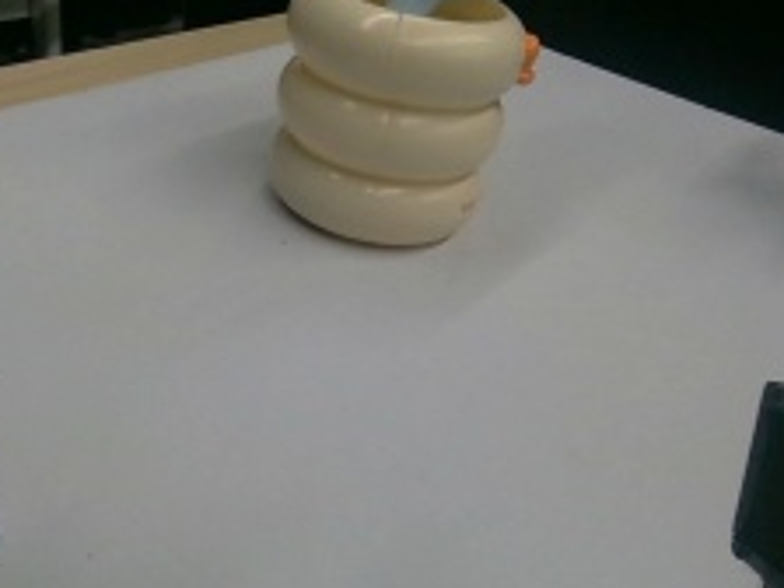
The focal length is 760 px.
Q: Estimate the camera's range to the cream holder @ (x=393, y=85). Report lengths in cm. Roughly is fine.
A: Approximately 30 cm.
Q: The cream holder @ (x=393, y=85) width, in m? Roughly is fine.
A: Approximately 0.10 m.
